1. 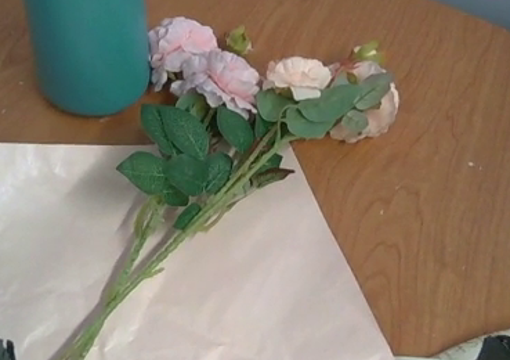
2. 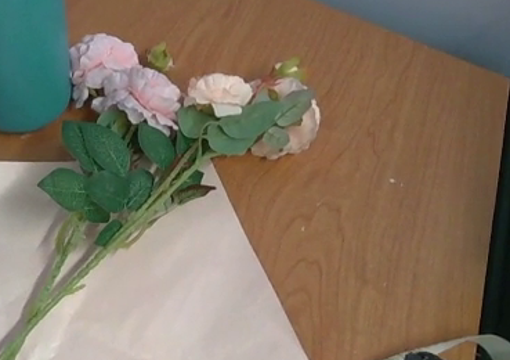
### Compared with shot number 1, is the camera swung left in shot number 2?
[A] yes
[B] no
[B] no

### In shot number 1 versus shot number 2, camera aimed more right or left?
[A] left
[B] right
[A] left

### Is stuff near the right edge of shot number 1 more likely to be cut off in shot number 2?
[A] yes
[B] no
[B] no

